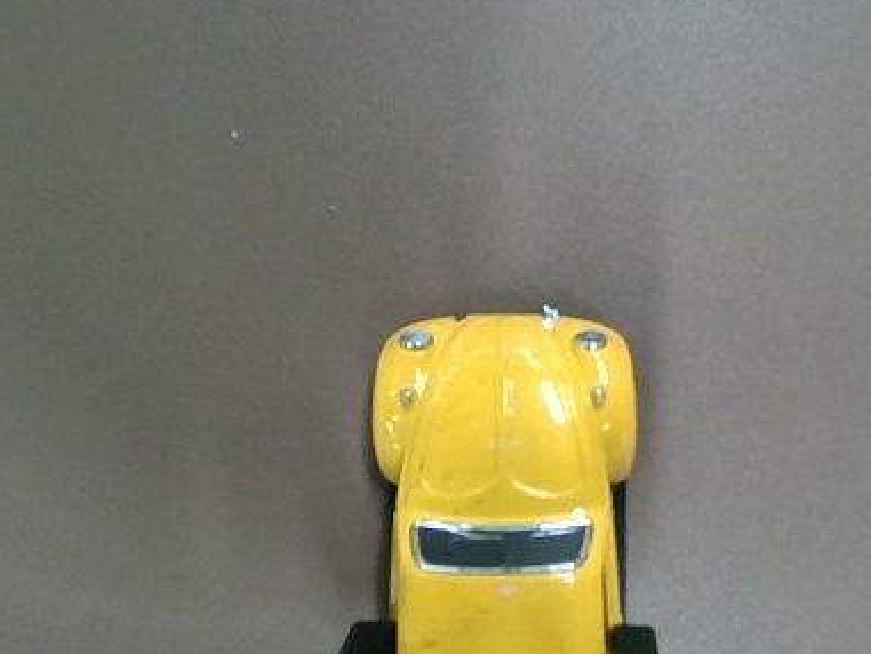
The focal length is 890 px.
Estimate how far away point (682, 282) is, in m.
0.176
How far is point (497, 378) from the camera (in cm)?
14.5
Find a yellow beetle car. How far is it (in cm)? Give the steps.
Location: (501, 412)
Opposite edges: (392, 589), (620, 589)
Span in pixels = 620 − 392 = 228 px
Physical span ≈ 3.8 cm
Distance from the camera = focal length × physical span / span in pixels = 890 × 3.8 / 228 = 14.8 cm
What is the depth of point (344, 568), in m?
0.174
